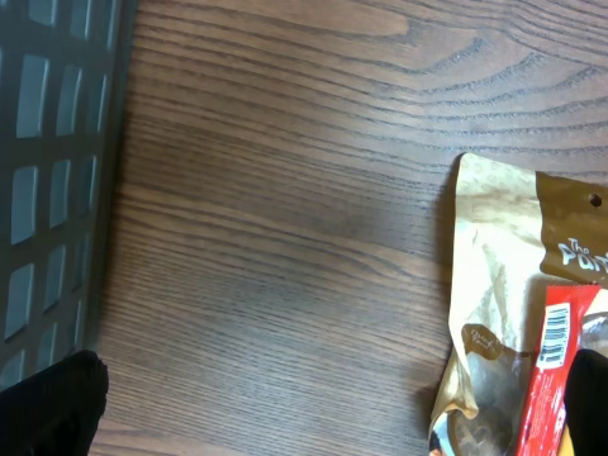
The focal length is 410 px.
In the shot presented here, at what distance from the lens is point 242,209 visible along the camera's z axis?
24.2 cm

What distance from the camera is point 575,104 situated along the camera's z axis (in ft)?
0.703

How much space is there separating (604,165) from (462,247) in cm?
9.7

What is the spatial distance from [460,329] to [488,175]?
8.8 centimetres

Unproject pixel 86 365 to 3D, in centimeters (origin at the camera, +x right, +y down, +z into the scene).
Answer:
(-4.4, 2.8, 8.6)

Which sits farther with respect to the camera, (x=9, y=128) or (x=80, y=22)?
(x=80, y=22)

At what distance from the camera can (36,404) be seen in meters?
0.070

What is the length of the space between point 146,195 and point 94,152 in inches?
1.61

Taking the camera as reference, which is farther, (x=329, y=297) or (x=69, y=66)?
(x=329, y=297)

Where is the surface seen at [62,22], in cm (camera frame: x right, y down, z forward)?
(-9.3, -8.0, 16.4)

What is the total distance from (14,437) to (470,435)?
0.250m

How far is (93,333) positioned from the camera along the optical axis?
0.261m

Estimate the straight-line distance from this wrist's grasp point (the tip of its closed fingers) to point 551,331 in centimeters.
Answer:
15.1

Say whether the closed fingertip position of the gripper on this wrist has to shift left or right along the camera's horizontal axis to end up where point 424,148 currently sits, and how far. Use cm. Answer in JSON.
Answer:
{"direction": "right", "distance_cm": 6.3}

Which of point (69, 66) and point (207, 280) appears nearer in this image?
point (69, 66)

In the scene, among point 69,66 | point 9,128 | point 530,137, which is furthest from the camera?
point 530,137

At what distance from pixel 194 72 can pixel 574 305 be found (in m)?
0.231

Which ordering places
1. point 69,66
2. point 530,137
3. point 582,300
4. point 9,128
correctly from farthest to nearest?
1. point 530,137
2. point 582,300
3. point 69,66
4. point 9,128

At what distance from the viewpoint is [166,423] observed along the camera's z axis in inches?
10.95

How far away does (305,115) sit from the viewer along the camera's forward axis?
228 mm

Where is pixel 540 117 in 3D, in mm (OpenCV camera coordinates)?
(130, -61, 217)

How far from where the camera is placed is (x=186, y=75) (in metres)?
0.229

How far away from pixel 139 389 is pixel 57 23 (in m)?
0.216

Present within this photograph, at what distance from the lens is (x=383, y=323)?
25.0 cm

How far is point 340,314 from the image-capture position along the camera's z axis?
0.251 metres

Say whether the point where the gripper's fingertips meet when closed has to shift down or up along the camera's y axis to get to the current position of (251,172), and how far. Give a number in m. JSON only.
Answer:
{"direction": "up", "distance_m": 0.065}

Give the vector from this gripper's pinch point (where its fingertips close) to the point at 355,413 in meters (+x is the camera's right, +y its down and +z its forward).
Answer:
(0.029, 0.087, 0.170)
